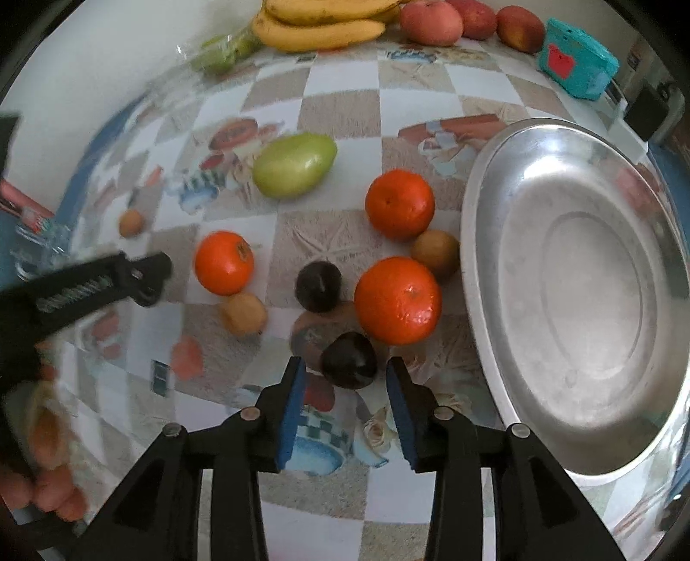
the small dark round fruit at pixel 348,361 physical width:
1 inch
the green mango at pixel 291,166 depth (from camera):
5 inches
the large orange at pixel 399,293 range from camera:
4 inches
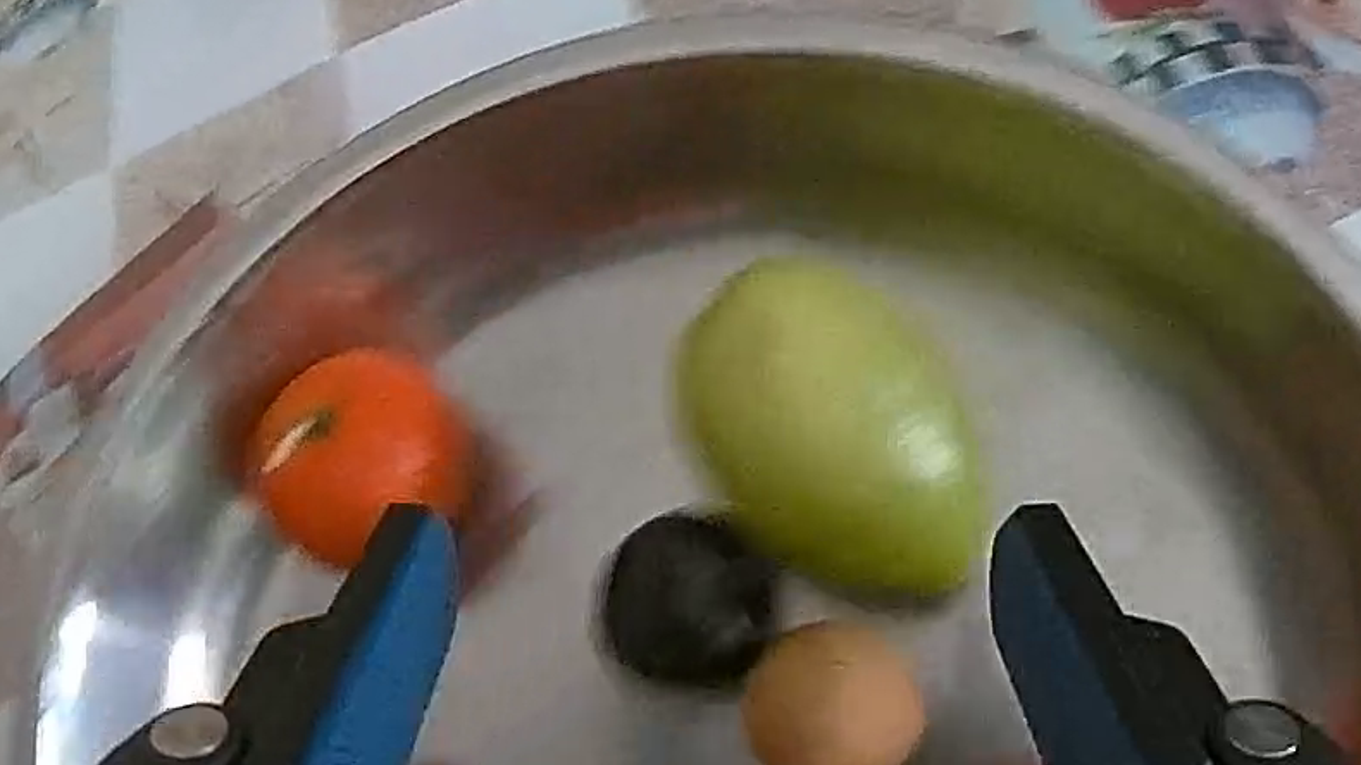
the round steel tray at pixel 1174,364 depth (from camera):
6 inches
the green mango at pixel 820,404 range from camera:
6 inches
